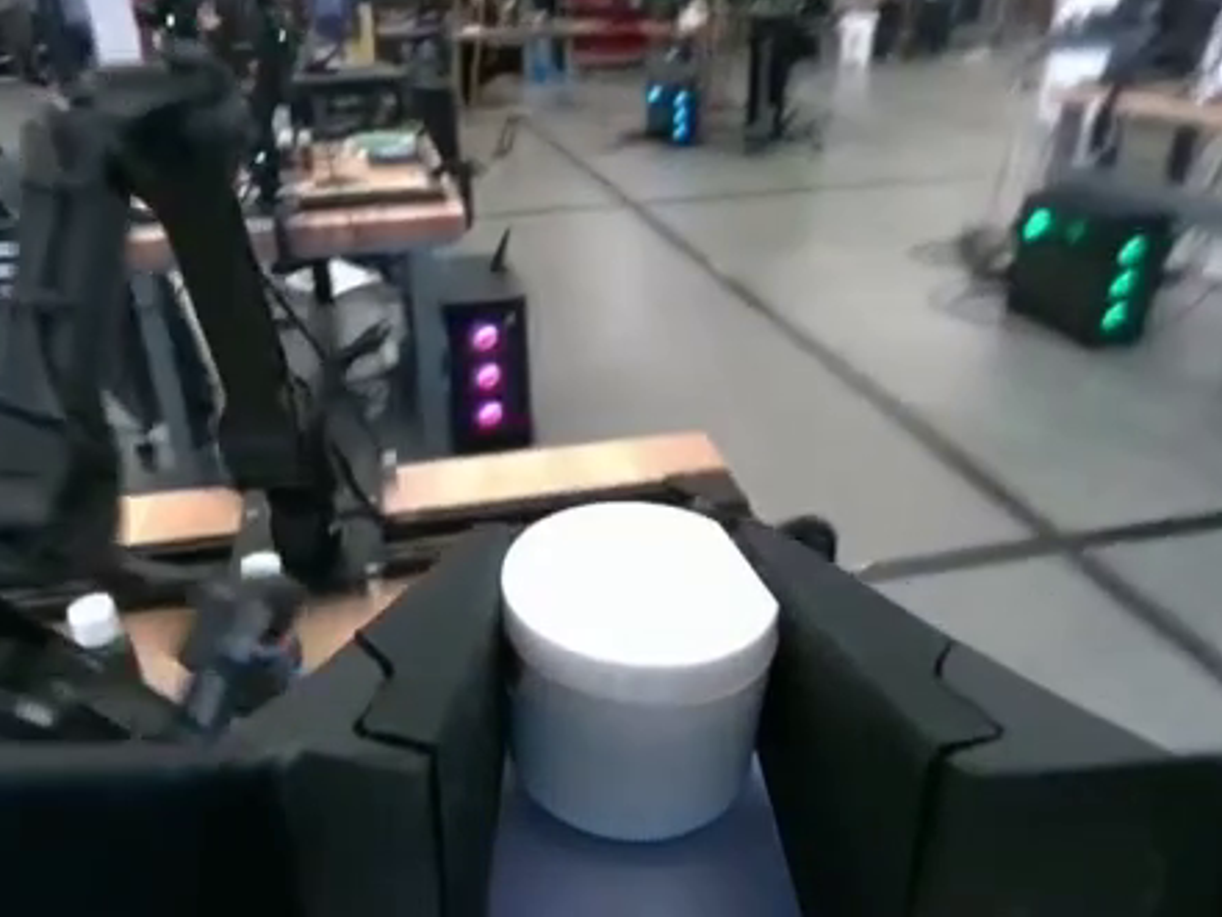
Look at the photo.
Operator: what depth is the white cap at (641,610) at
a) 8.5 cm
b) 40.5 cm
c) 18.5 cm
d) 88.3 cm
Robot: a)
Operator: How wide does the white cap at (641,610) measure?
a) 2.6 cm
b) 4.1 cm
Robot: a)
